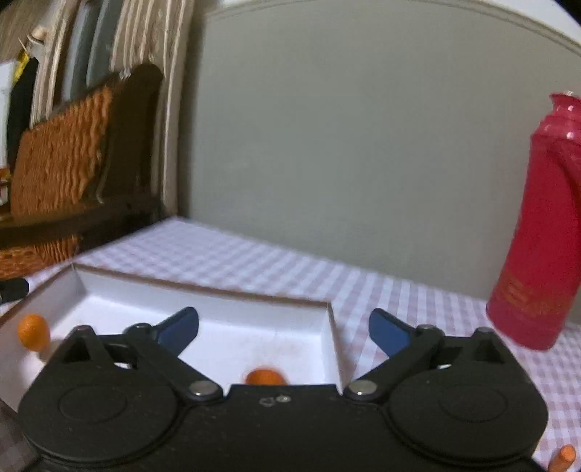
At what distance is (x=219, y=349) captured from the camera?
0.251 m

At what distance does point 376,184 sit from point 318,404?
17.75 inches

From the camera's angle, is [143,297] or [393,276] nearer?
[143,297]

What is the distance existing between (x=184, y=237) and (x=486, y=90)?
63.5 cm

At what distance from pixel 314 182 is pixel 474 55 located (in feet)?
1.332

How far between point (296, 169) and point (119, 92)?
1.484 feet

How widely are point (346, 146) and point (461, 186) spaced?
0.217m

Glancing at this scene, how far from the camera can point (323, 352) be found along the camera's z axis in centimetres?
25.2

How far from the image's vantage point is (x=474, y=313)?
337 mm

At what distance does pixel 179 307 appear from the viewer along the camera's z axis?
281 mm

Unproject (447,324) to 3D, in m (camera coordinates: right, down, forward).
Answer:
(0.226, 0.109, 0.315)

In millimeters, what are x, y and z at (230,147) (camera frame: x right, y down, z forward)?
(-120, -219, 566)

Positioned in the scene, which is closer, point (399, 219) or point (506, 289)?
point (506, 289)

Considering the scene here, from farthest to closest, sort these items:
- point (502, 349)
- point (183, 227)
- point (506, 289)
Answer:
point (183, 227), point (506, 289), point (502, 349)

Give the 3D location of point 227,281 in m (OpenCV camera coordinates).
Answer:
(-0.081, 0.051, 0.382)

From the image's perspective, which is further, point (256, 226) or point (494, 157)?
point (256, 226)

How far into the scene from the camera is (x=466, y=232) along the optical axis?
15.49 inches

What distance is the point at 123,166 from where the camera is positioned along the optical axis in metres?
0.532

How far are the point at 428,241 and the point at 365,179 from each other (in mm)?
158

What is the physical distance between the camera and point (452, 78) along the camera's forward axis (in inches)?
12.96

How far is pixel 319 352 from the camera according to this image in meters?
0.260

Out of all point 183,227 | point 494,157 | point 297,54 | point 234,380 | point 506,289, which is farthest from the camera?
point 183,227

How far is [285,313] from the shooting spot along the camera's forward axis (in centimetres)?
27.6
